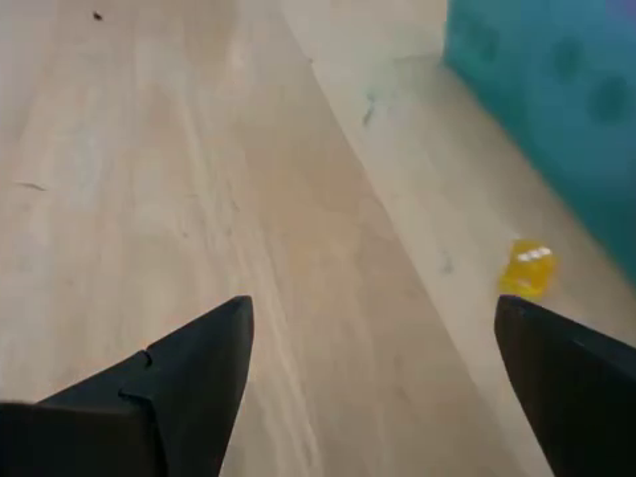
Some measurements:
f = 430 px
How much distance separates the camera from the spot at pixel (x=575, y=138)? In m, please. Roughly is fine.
0.16
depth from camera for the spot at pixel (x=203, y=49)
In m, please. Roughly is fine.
0.25
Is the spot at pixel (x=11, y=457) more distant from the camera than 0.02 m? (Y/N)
Y
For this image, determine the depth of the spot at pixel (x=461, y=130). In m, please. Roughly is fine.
0.21
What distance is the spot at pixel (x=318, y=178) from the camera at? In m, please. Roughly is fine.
0.18
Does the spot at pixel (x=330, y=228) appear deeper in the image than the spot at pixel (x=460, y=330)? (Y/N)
Y
